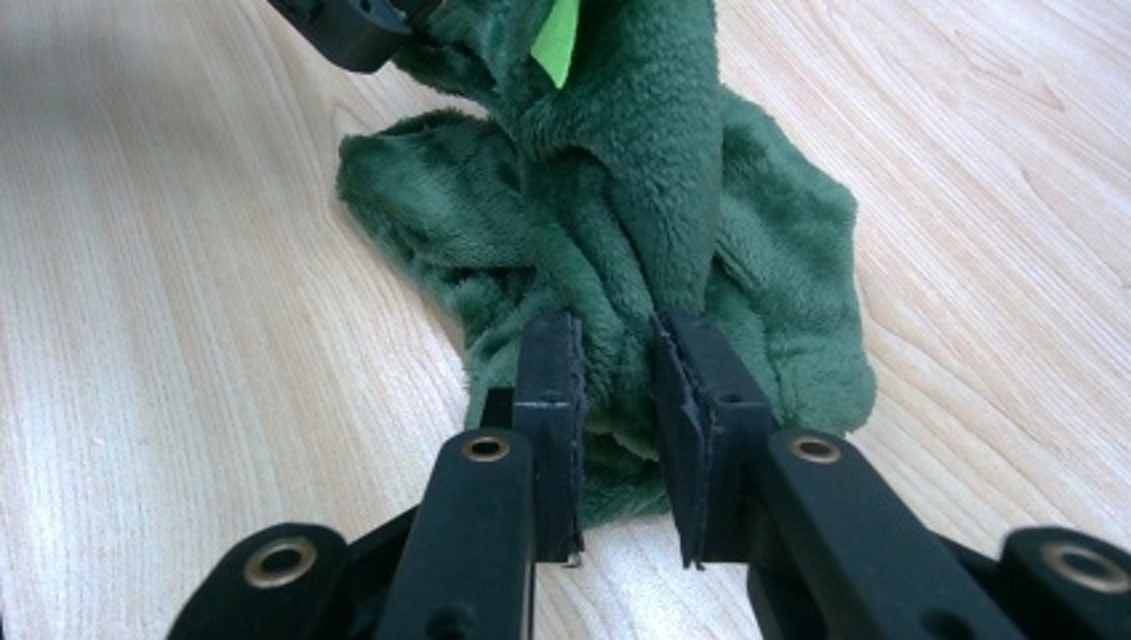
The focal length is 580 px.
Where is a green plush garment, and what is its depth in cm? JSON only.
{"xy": [622, 204], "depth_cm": 10.0}
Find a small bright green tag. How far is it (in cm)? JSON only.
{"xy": [556, 41], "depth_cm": 12.4}
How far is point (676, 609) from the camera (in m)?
0.15
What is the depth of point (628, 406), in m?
0.10
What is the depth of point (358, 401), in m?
0.17
